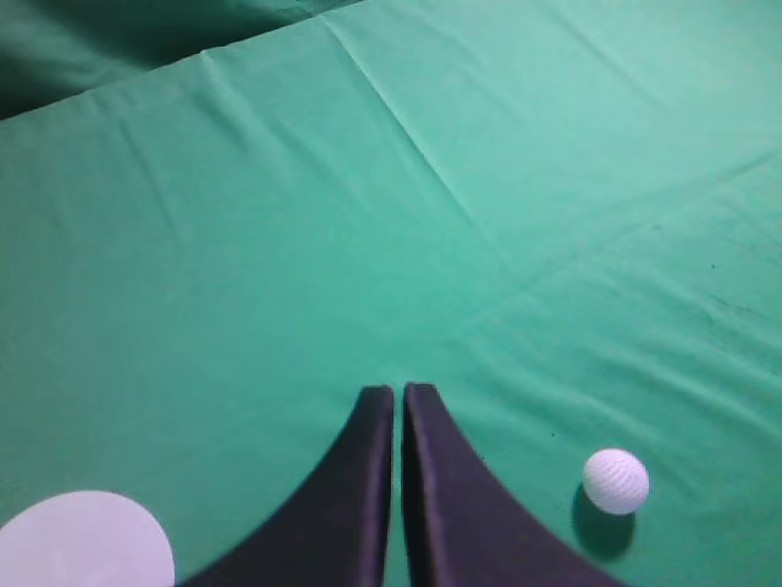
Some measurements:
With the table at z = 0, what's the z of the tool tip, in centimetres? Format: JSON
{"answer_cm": 30.0}
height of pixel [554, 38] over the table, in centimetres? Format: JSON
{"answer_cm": 0.0}
